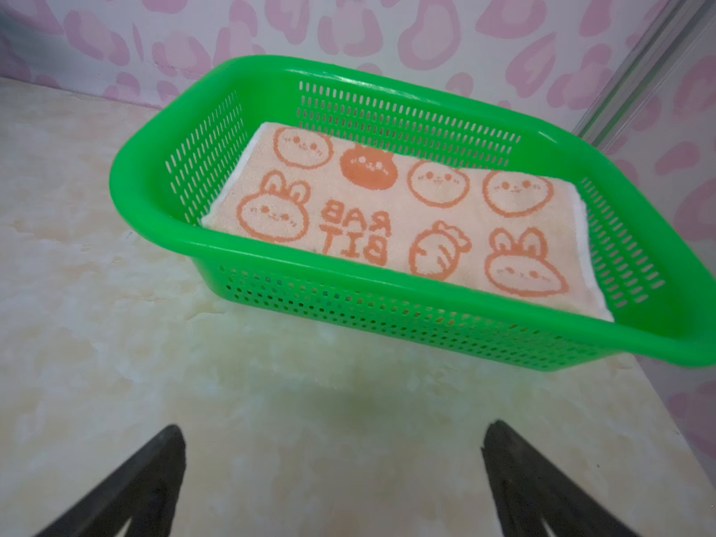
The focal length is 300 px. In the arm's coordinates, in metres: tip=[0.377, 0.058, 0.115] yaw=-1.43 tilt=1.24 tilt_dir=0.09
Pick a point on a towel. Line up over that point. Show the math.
Towel: pixel (485, 230)
Where the gripper would land: (299, 500)
Offset right in the picture ≈ 0.125 m
Offset up in the picture ≈ 0.150 m
Picture right, in the arm's axes = (cos(yaw), sin(yaw)) = (cos(-1.43), sin(-1.43)) = (0.140, -0.990)
Picture up, in the arm's axes = (-sin(yaw), cos(yaw)) = (0.990, 0.140)
Move = offset right × picture right + offset up × picture up = 0.125 × (0.140, -0.990) + 0.150 × (0.990, 0.140) = (0.166, -0.103) m
Target = tip + move = (0.377, 0.058) + (0.166, -0.103) = (0.543, -0.045) m
Distance to move = √(0.166² + (-0.103)²) = 0.195 m
Lined up before moving (within 0.02 m)? 0.195 ≥ 0.02, so no
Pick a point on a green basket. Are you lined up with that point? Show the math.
Green basket: pixel (676, 319)
Where the gripper would land: (299, 500)
Offset right in the picture ≈ 0.224 m
Offset up in the picture ≈ 0.079 m
Picture right, in the arm's axes = (cos(yaw), sin(yaw)) = (cos(-1.43), sin(-1.43)) = (0.140, -0.990)
Picture up, in the arm's axes = (-sin(yaw), cos(yaw)) = (0.990, 0.140)
Move = offset right × picture right + offset up × picture up = 0.224 × (0.140, -0.990) + 0.079 × (0.990, 0.140) = (0.110, -0.211) m
Target = tip + move = (0.377, 0.058) + (0.110, -0.211) = (0.487, -0.153) m
Distance to move = √(0.110² + (-0.211)²) = 0.238 m
Lined up (within 0.02 m)? 0.238 ≥ 0.02, so no
